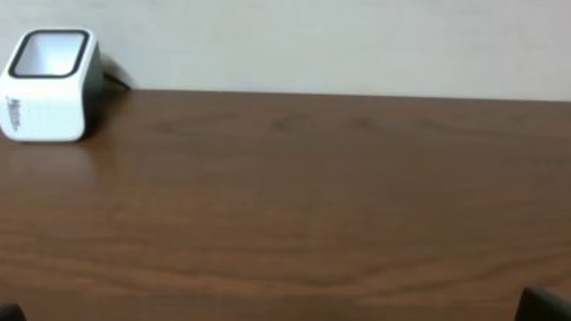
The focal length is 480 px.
Q: Find out if the point at (47,218) is farther than 30 cm from the camera
A: yes
Q: What is the depth value of the point at (440,8)? Reply in plain English.
A: Approximately 56.0 cm.
Q: Which of the point at (496,120) and the point at (267,230) is at the front, depth-wise? Reply in plain English.
A: The point at (267,230), it seems.
Q: Which has the larger distance to the camera, the point at (33,49) or the point at (3,64)? Reply in plain English.
A: Farther: the point at (3,64)
Q: Find the real distance, not the image one, between the point at (47,218) and the point at (387,72). Reply in plain English.
A: Roughly 41.8 cm.
Q: Tell me the distance from the viewpoint to the point at (387,72). Reply in plain English.
A: The point at (387,72) sits about 59.9 cm away.
Q: Estimate the real-world distance between the point at (33,49) and the point at (440,8). Reply in plain English.
A: Best guess: 45.5 cm.
Q: I need the actual distance from the point at (496,120) to the point at (267,230), not the on-screen one. Reply in plain English.
A: Roughly 33.3 cm in a straight line.
